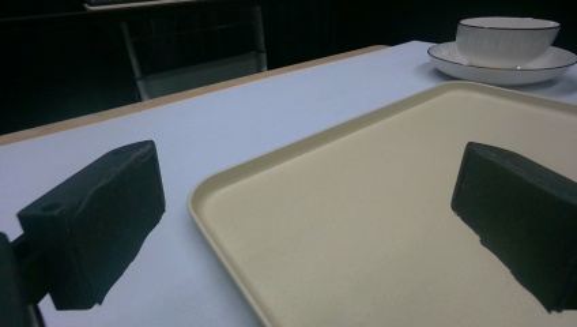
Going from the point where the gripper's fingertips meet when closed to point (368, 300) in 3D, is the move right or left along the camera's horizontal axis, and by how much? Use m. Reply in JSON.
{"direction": "right", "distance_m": 0.036}

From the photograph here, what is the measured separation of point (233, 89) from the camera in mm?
446

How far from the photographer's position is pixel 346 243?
0.600 feet

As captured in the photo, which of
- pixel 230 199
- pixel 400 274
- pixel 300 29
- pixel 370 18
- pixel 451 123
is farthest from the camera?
pixel 300 29

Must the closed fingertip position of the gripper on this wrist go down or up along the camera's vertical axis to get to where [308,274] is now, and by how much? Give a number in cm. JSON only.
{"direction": "down", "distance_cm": 6.6}

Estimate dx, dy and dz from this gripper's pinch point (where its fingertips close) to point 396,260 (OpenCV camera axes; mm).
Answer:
(57, 61, 62)

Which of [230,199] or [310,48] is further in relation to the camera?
[310,48]

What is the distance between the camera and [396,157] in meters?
0.26

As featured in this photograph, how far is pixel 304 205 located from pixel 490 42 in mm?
355

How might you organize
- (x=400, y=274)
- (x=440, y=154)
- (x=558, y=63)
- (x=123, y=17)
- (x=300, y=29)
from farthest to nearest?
(x=300, y=29) > (x=123, y=17) > (x=558, y=63) > (x=440, y=154) > (x=400, y=274)

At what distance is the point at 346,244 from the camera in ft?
0.60

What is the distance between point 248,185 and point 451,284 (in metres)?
0.15

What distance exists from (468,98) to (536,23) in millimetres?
183

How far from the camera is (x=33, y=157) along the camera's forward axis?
29.8 cm

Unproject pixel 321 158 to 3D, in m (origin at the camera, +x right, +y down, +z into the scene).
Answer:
(0.030, -0.005, 0.265)

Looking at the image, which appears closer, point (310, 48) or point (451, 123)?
point (451, 123)

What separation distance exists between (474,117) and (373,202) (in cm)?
19.3

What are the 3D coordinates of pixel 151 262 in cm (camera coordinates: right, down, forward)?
(-8.3, 6.0, 17.9)

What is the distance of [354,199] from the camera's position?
0.713ft

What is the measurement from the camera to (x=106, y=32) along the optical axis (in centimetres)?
138.1

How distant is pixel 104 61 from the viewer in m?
1.43

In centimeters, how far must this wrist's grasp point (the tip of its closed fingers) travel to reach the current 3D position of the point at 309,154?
16.4

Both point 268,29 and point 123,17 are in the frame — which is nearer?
point 123,17

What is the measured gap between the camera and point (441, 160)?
0.26 meters

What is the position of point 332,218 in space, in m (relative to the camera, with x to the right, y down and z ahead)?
(0.030, 0.037, 0.202)

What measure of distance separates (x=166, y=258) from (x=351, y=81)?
37.1 centimetres

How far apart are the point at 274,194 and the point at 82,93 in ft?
5.29
